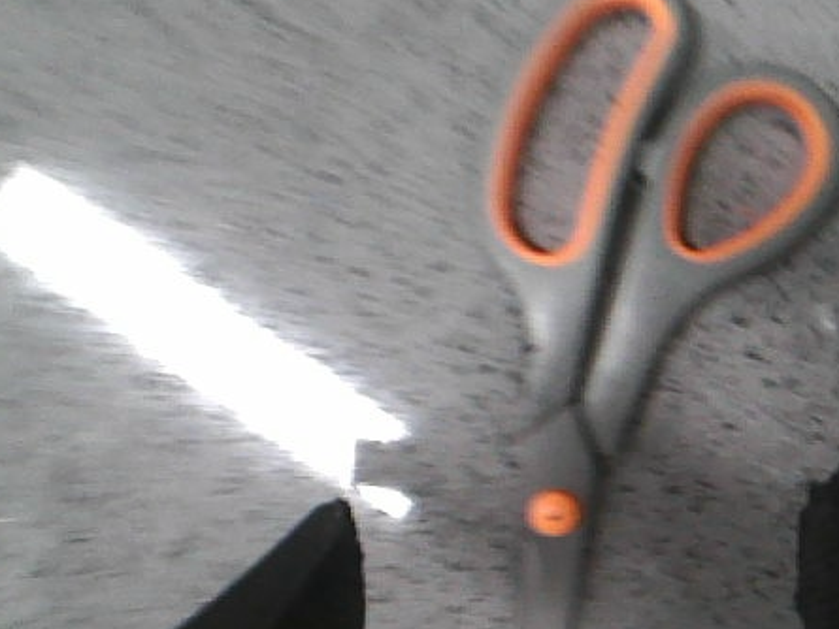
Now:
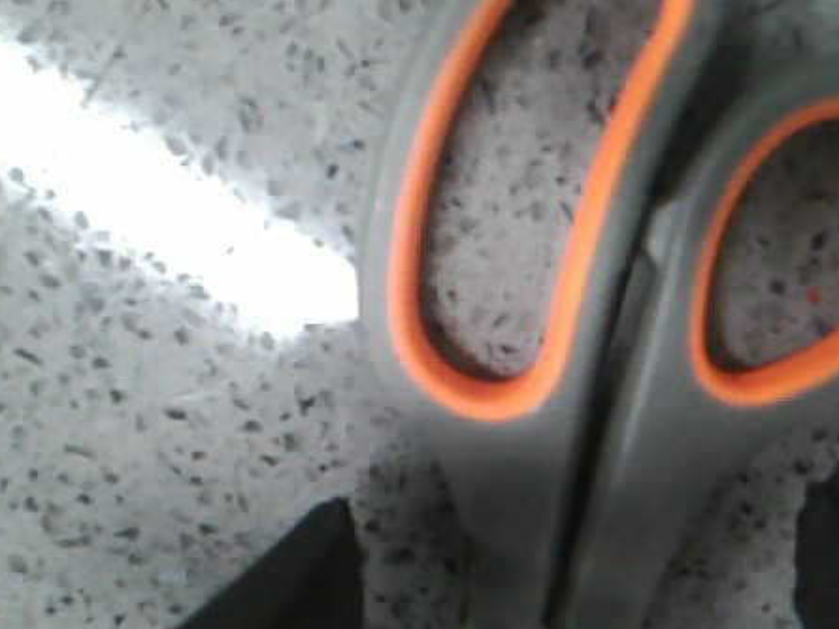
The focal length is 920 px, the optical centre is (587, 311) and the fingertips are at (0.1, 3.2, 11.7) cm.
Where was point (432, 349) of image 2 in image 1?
[512, 230]
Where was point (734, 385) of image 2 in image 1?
[692, 251]
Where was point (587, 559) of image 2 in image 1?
[600, 360]
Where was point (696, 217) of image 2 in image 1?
[671, 151]
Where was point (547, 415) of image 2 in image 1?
[577, 263]
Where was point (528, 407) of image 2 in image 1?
[567, 259]
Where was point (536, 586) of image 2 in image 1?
[568, 378]
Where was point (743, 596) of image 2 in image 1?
[702, 406]
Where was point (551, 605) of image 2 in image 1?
[576, 392]
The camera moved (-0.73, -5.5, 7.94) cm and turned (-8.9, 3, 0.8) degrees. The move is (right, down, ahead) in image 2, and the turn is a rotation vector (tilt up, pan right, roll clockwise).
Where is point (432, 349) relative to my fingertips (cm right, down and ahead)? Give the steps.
Same point in image 1: (512, 230)
Lens distortion: small
Without the rotation = (512, 230) rotated by (8.9, -3, -0.8) degrees = (458, 83)
Parallax in y = 83 - 349 = -266 px
Pixels from centre = 83 - 311 = -228 px
Depth = (focal length * move down - pixels from centre * move ahead) / parallax = (920 * (-5.5) - (-228) * 7.94) / (-266) = (-5060 - (-1810.32)) / (-266) = -3249.68 / (-266) = 12.2 cm
Right of the camera = (x - centre x) * depth / focal length = (432 - 587) * 12.2 / 920 = -2.1 cm
Down from the camera = (y - centre y) * depth / focal length = (349 - 311) * 12.2 / 920 = 0.5 cm
From the fingertips = (right, down, depth) - fingertips = (-2.1, 0.5, 12.2) - (0.1, 3.2, 11.7) = (-2.2, -2.7, 0.5) cm
Between the fingers? no
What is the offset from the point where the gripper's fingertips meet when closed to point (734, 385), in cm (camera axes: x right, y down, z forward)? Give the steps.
Same point in image 1: (692, 251)
Lens distortion: small
Without the rotation = (692, 251) rotated by (8.9, -3, -0.8) degrees = (643, 104)
Parallax in y = 104 - 385 = -281 px
Pixels from centre = 104 - 311 = -207 px
Depth = (focal length * move down - pixels from centre * move ahead) / parallax = (920 * (-5.5) - (-207) * 7.94) / (-281) = (-5060 - (-1643.58)) / (-281) = -3416.42 / (-281) = 12.2 cm
Right of the camera = (x - centre x) * depth / focal length = (734 - 587) * 12.2 / 920 = 1.9 cm
Down from the camera = (y - centre y) * depth / focal length = (385 - 311) * 12.2 / 920 = 1.0 cm
From the fingertips = (right, down, depth) - fingertips = (1.9, 1.0, 12.2) - (0.1, 3.2, 11.7) = (1.8, -2.2, 0.5) cm
Between the fingers? no
